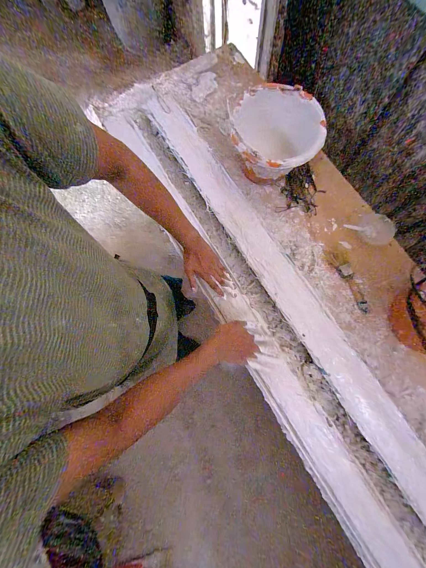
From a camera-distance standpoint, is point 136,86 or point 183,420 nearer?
point 183,420

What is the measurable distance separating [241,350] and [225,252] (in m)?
0.304

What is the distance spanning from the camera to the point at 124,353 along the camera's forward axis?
0.370 m

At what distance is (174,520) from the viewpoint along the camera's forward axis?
29.0cm

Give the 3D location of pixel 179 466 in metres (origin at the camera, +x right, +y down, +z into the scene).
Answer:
(-0.055, 0.298, 0.350)

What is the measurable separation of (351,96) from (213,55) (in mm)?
720

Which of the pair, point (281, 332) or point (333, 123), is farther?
point (333, 123)

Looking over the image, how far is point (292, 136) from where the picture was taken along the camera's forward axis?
0.626 m

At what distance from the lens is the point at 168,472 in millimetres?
334

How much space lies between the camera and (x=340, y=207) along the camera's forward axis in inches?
27.43

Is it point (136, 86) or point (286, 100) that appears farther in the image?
point (136, 86)

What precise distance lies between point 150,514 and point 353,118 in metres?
1.641

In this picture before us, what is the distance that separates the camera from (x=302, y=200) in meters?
0.703

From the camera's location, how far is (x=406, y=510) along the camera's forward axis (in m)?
0.537

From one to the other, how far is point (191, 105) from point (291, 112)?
37.8 cm

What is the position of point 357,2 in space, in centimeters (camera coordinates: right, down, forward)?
(51.4, -100.2, 76.5)

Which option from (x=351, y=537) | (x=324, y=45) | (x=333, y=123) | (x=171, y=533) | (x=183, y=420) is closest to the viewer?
(x=171, y=533)

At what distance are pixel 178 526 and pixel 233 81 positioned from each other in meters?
1.178

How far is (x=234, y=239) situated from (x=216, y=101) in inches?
21.65

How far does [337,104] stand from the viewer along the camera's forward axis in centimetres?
110.4

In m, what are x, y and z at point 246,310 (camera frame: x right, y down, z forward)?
(0.093, 0.073, 0.586)

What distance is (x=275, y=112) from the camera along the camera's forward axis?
2.001ft

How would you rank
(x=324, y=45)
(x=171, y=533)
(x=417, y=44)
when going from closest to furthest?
(x=171, y=533), (x=417, y=44), (x=324, y=45)
